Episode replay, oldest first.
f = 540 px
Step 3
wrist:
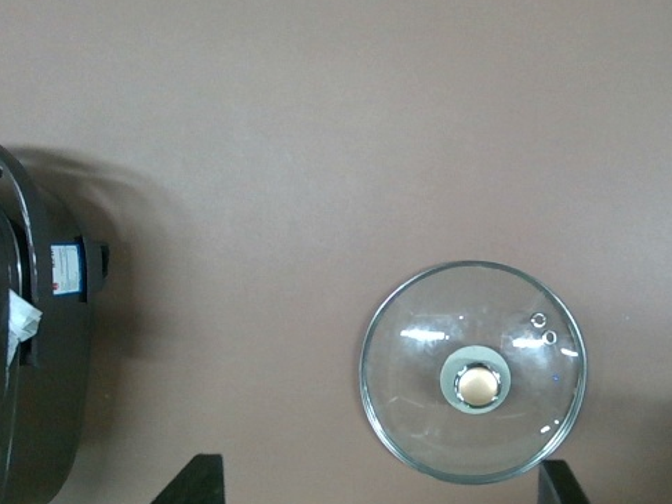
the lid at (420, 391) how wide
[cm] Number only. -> 24.2
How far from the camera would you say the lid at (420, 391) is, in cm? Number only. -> 57.4
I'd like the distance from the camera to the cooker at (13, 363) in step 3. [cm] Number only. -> 42.8
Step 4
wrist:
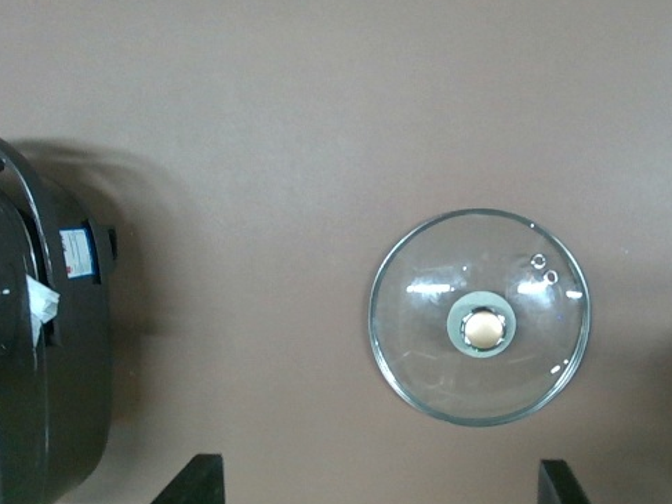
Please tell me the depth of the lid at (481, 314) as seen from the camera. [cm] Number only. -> 52.6
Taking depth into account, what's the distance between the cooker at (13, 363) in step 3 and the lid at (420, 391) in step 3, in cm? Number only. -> 36.5
